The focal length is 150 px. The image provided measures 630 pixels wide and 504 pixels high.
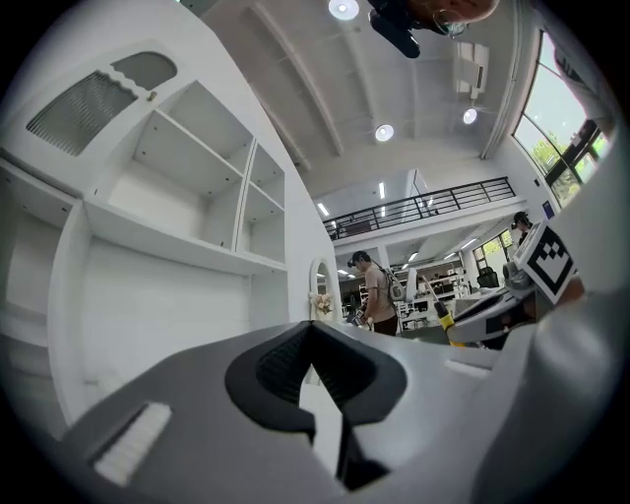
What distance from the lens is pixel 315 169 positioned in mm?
5673

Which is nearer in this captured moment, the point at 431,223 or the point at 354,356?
the point at 354,356

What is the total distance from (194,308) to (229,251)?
0.991 ft

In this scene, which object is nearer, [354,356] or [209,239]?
[354,356]

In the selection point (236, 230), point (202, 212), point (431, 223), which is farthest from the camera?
point (431, 223)

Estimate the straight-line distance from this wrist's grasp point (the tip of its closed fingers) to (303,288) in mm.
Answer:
1225

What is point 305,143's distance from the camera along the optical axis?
480.4 centimetres

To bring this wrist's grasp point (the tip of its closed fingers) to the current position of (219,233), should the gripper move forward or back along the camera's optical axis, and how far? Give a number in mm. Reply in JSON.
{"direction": "forward", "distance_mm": 364}

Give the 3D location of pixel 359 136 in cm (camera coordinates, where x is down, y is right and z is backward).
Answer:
(-417.8, 179.5, -457.7)

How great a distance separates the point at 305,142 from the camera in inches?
187.78

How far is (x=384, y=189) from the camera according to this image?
526.3cm

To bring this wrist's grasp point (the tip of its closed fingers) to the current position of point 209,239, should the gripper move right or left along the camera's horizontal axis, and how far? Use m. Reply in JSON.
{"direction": "left", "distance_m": 0.394}

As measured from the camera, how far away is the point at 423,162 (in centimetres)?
420.6

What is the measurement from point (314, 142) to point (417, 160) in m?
3.890

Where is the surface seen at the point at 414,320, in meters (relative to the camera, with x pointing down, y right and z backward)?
(2.093, 3.035, -3.591)

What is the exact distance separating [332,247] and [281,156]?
5.576ft

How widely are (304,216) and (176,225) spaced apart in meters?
1.355

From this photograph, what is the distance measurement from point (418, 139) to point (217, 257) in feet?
24.172

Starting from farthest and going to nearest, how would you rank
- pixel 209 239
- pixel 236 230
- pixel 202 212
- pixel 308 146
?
pixel 308 146 → pixel 202 212 → pixel 209 239 → pixel 236 230

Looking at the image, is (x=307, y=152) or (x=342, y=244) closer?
(x=342, y=244)

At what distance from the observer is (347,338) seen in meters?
0.079

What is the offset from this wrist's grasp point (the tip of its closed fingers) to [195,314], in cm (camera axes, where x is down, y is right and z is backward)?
(19.5, -44.7, -34.3)

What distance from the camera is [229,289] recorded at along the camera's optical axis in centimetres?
62.8

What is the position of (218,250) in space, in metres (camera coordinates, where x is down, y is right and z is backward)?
(0.004, -0.257, -0.371)

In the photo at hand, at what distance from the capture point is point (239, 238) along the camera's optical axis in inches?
17.88

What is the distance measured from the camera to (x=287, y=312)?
0.611 m

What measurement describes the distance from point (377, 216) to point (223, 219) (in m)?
4.742
